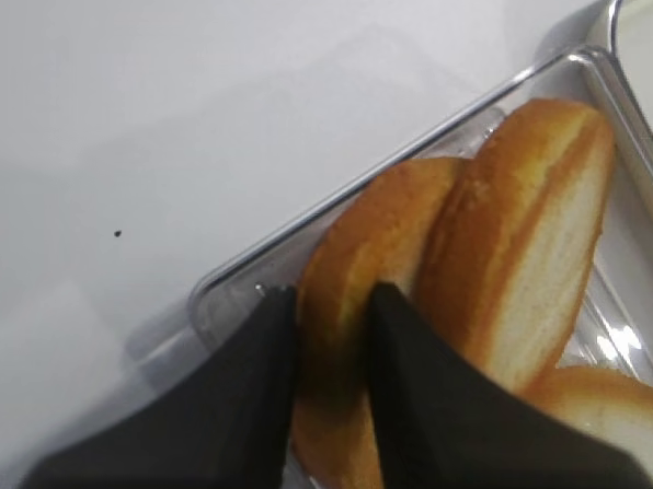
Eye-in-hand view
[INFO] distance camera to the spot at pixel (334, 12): 0.18 meters
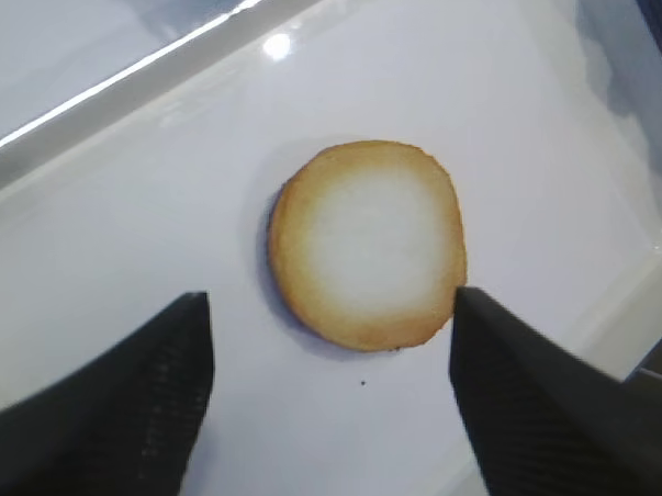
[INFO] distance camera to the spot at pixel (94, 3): 0.21 meters
